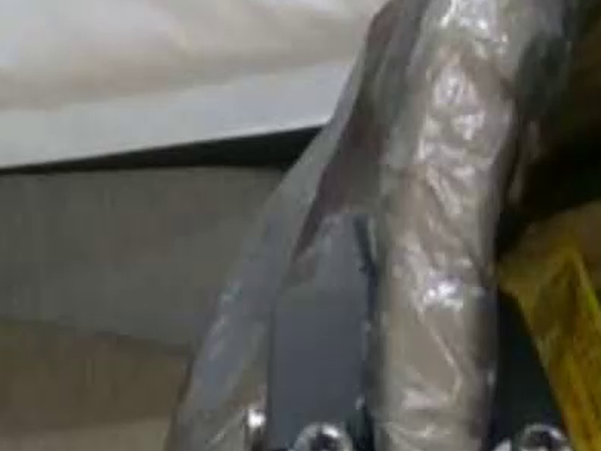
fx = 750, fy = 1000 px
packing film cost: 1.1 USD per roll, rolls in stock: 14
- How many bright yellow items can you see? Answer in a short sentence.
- There is one bright yellow item.
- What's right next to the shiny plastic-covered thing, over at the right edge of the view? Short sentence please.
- A yellow item is to the right of it.
- From where this photo was taken, how far away is the yellow wrapper seen at (584, 367)?
- Looks like 0.24 m.
- How do point (31, 8) and point (170, 342) compare, which is closer to the camera?
- I'd say point (31, 8).
- Could you estimate how far point (112, 442) is from the camera?
- I'd say 0.63 m.
- Compute the norm of the vector from point (26, 135) to point (13, 319).
- Roughly 0.29 m.
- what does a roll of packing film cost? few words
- 1.1 USD per roll
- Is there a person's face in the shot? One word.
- No
